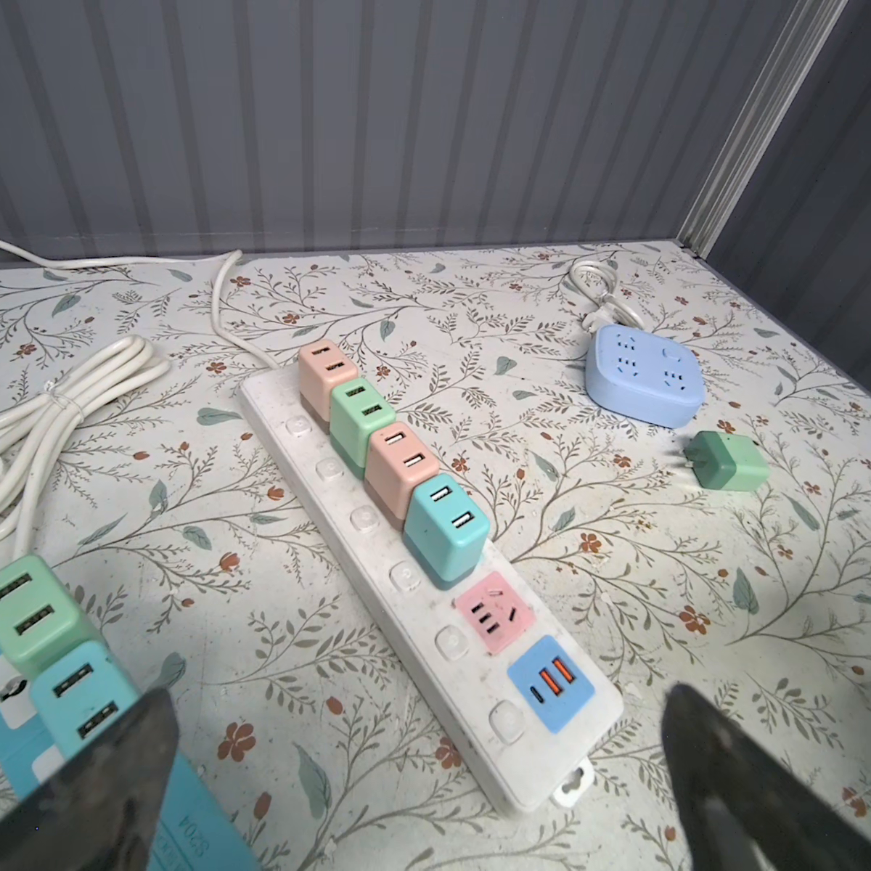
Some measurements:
Operator: hey, could you tell me where the teal cube plug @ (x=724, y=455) is compared to the gripper's fingertips? i'd like x, y, z in inches, with the camera's axes being x right, y up, z backward.
Robot: [9.5, 1.4, -11.4]
Operator: The free pink socket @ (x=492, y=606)'s position minus the fingertip position, in camera axes x right, y up, z backward, units of inches: what is it?
Robot: [1.6, -1.5, -6.9]
Operator: Give me the position of the white power strip, taking the gripper's closed fingertip point as the reference, in inches along the camera axes (x right, y up, z backward).
Robot: [2.0, -3.5, -5.0]
